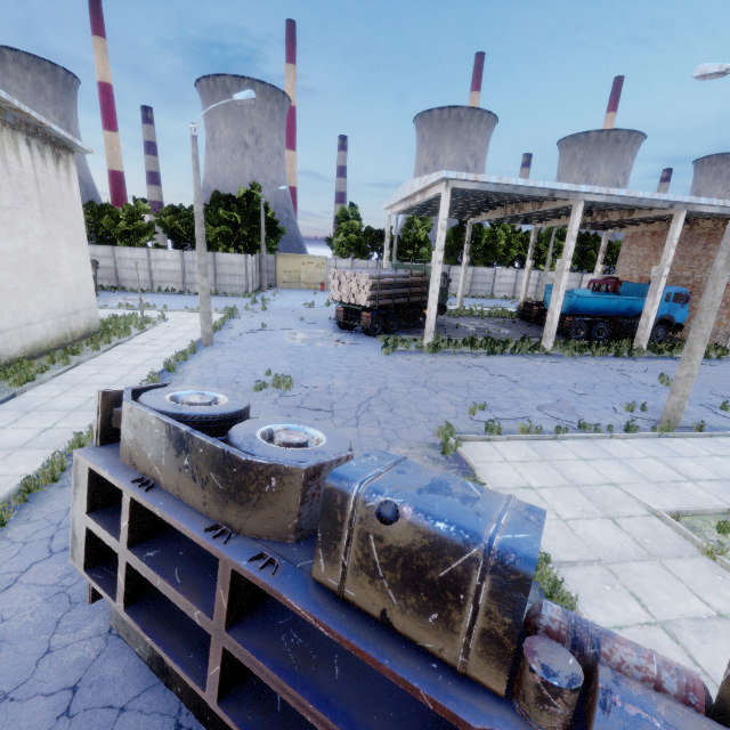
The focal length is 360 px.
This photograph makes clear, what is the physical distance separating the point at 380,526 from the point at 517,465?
7.27m

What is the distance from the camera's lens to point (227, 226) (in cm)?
3584

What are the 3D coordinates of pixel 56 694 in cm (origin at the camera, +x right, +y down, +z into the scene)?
(-320, 342, 379)

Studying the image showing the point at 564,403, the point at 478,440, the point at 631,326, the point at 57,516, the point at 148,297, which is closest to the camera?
the point at 57,516

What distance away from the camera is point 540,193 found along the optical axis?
57.7 ft

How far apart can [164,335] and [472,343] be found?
1567 centimetres

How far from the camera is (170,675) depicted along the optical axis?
3.75m

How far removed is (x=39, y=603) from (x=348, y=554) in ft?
16.3

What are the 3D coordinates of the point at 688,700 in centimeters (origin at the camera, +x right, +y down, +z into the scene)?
(172, 179, 194)

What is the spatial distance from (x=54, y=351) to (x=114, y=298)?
15.9m

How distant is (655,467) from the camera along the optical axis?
29.3 feet

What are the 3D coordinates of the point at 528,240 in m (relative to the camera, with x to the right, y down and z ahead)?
(22.16, -16.91, 49.41)

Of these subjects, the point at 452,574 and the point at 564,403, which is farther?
the point at 564,403

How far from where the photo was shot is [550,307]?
20.2 metres

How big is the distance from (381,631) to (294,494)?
117 centimetres

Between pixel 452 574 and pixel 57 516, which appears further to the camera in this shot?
pixel 57 516

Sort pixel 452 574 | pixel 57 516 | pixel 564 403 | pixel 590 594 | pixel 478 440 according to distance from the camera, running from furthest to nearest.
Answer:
pixel 564 403, pixel 478 440, pixel 57 516, pixel 590 594, pixel 452 574

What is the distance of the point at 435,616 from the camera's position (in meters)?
2.21

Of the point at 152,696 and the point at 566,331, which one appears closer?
the point at 152,696

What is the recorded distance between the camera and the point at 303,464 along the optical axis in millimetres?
3084

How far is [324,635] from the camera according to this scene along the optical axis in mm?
3021

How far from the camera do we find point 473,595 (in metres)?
2.06

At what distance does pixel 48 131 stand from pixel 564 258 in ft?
76.5
